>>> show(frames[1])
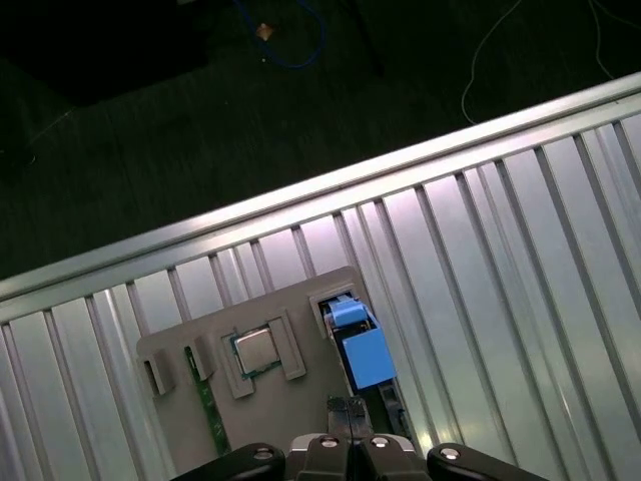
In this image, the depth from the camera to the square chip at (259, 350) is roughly 33.8 cm.
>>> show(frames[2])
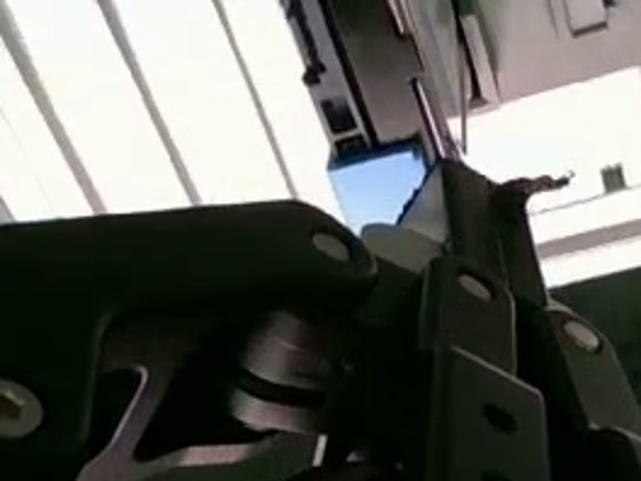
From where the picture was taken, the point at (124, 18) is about 35.5 cm away.
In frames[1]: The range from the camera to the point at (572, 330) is 35.7 cm.
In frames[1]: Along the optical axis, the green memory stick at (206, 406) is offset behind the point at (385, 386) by 12.0 cm.
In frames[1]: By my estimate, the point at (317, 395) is 34.4 cm from the camera.
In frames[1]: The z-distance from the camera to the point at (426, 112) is 119.2 cm.
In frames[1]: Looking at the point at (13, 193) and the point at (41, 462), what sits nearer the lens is the point at (41, 462).
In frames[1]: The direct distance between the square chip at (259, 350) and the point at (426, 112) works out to 105.2 cm.
